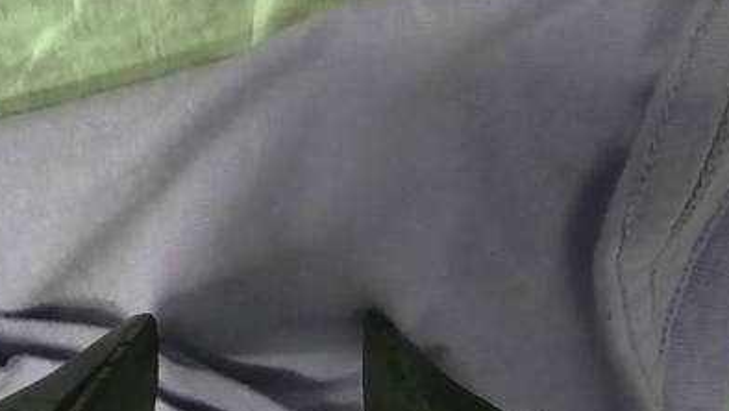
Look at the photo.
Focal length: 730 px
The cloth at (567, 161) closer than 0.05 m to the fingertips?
no
